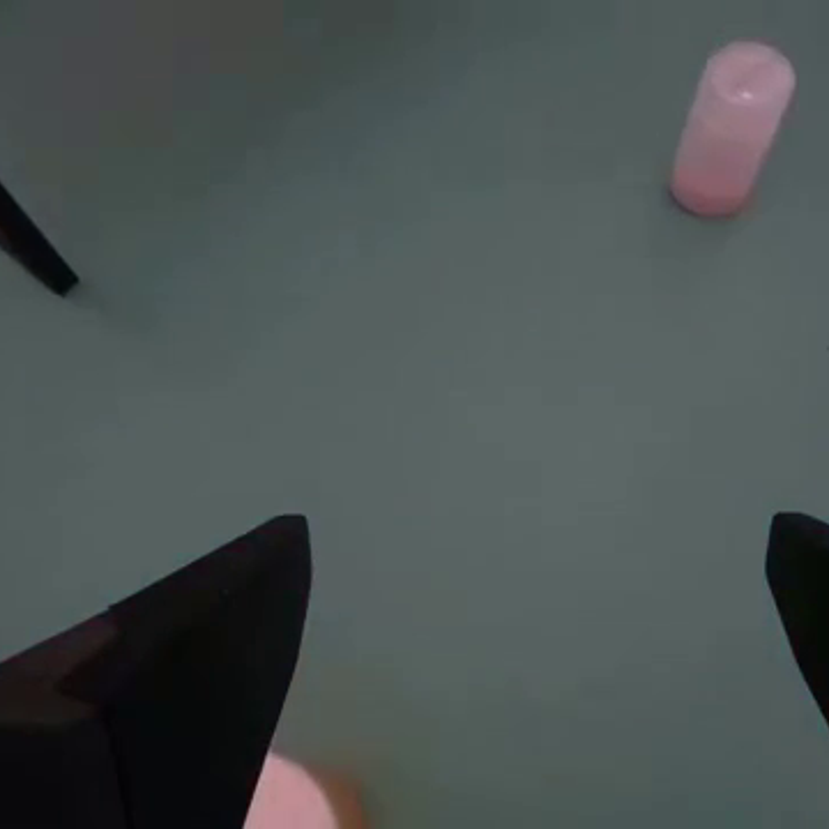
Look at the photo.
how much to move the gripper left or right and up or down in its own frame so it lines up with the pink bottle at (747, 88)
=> right: 8.4 cm; up: 7.6 cm
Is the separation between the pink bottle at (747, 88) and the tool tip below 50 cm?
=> yes
